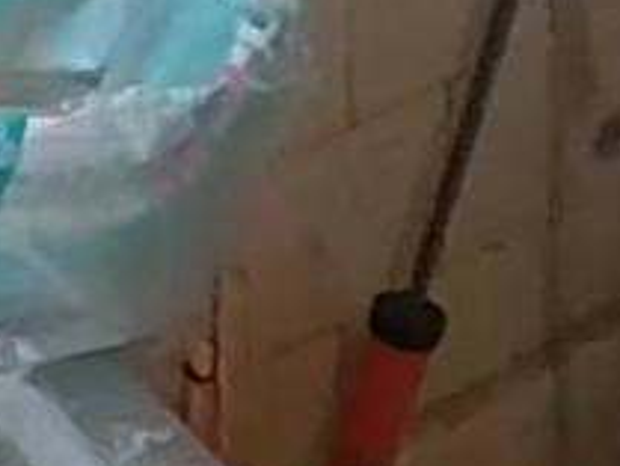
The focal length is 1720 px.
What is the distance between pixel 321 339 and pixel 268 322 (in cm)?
5.2

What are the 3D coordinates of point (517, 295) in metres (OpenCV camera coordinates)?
(0.138, 0.042, 1.194)

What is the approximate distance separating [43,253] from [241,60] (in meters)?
0.090

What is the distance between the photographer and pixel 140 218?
1.888 ft

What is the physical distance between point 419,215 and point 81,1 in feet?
1.534

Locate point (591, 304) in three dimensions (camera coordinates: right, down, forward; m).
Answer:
(0.198, 0.051, 1.267)

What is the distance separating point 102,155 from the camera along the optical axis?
54.2 cm

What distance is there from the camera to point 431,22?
3.296 ft

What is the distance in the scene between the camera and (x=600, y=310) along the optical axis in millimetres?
1280

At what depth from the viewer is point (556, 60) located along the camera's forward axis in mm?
1088

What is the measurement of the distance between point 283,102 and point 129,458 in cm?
13.2

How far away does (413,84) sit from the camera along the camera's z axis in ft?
3.331

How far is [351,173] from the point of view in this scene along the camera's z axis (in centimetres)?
103.2

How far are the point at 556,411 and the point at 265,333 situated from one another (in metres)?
0.346

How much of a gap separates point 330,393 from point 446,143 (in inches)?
6.98

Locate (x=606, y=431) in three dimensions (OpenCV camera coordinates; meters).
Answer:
(0.226, 0.153, 1.371)

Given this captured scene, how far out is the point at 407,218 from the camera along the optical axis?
1065 mm

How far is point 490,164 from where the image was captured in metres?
1.152

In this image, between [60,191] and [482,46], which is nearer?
[60,191]
